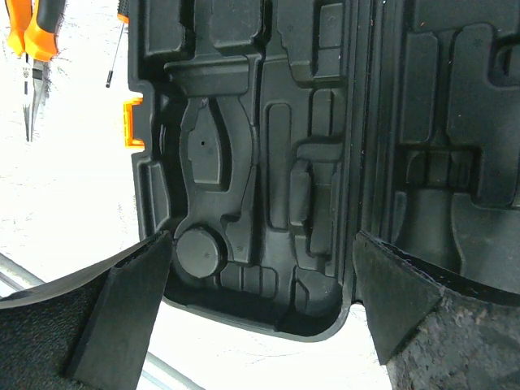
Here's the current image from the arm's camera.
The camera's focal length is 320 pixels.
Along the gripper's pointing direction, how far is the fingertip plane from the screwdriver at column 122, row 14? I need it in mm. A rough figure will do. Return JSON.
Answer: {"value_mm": 169}
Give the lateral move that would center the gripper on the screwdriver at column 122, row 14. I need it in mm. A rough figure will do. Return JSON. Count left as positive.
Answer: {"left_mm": 103}
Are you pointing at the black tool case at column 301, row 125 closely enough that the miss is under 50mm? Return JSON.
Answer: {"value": true}
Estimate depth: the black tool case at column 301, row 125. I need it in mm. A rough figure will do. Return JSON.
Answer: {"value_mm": 193}
